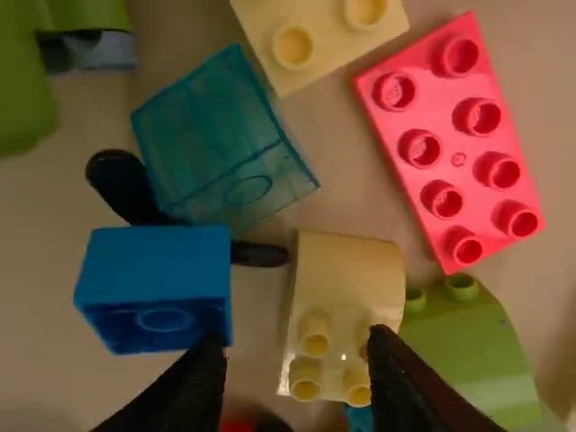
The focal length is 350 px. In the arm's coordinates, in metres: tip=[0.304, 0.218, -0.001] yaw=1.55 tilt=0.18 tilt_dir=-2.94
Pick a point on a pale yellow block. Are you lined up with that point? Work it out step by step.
Pale yellow block: at (350, 280)
Going straight down, the gripper lands at: (297, 346)
Gap right in the picture ~ 0.014 m
Gap up in the picture ~ 0.016 m
Picture right, in the arm's axes = (cos(yaw), sin(yaw)) = (cos(1.55), sin(1.55)) = (0.021, 1.000)
Picture up, in the arm's axes = (-sin(yaw), cos(yaw)) = (-1.000, 0.021)
Move = gap right * picture right + gap up * picture up = 0.014 * (0.021, 1.000) + 0.016 * (-1.000, 0.021) = (-0.016, 0.014) m
New position = tip + move = (0.304, 0.218) + (-0.016, 0.014) = (0.288, 0.232) m
Distance to move = sqrt((-0.016)**2 + 0.014**2) = 0.021 m
Lined up (within 0.02 m)? 0.021 >= 0.02, so no
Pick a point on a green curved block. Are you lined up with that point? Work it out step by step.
Green curved block: at (477, 346)
Going straight down, the gripper lands at: (297, 346)
Gap right in the picture ~ 0.050 m
Gap up in the picture ~ -0.003 m
Picture right, in the arm's axes = (cos(yaw), sin(yaw)) = (cos(1.55), sin(1.55)) = (0.021, 1.000)
Picture up, in the arm's axes = (-sin(yaw), cos(yaw)) = (-1.000, 0.021)
Move = gap right * picture right + gap up * picture up = 0.050 * (0.021, 1.000) + (-0.003) * (-1.000, 0.021) = (0.004, 0.050) m
New position = tip + move = (0.304, 0.218) + (0.004, 0.050) = (0.308, 0.268) m
Distance to move = sqrt(0.004**2 + 0.050**2) = 0.050 m
Lined up (within 0.02 m)? 0.050 >= 0.02, so no
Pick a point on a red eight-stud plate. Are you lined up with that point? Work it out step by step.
Red eight-stud plate: at (455, 144)
Going straight down, the gripper lands at: (297, 346)
Gap right in the picture ~ 0.041 m
Gap up in the picture ~ 0.053 m
Picture right, in the arm's axes = (cos(yaw), sin(yaw)) = (cos(1.55), sin(1.55)) = (0.021, 1.000)
Picture up, in the arm's axes = (-sin(yaw), cos(yaw)) = (-1.000, 0.021)
Move = gap right * picture right + gap up * picture up = 0.041 * (0.021, 1.000) + 0.053 * (-1.000, 0.021) = (-0.052, 0.042) m
New position = tip + move = (0.304, 0.218) + (-0.052, 0.042) = (0.252, 0.260) m
Distance to move = sqrt((-0.052)**2 + 0.042**2) = 0.067 m
Lined up (within 0.02 m)? 0.067 >= 0.02, so no
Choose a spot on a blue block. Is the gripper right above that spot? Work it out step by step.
Blue block: at (155, 285)
Going straight down, the gripper lands at: (297, 346)
Gap right in the picture ~ -0.032 m
Gap up in the picture ~ 0.023 m
Picture right, in the arm's axes = (cos(yaw), sin(yaw)) = (cos(1.55), sin(1.55)) = (0.021, 1.000)
Picture up, in the arm's axes = (-sin(yaw), cos(yaw)) = (-1.000, 0.021)
Move = gap right * picture right + gap up * picture up = -0.032 * (0.021, 1.000) + 0.023 * (-1.000, 0.021) = (-0.024, -0.032) m
New position = tip + move = (0.304, 0.218) + (-0.024, -0.032) = (0.280, 0.186) m
Distance to move = sqrt((-0.024)**2 + (-0.032)**2) = 0.040 m
Lined up (within 0.02 m)? 0.040 >= 0.02, so no
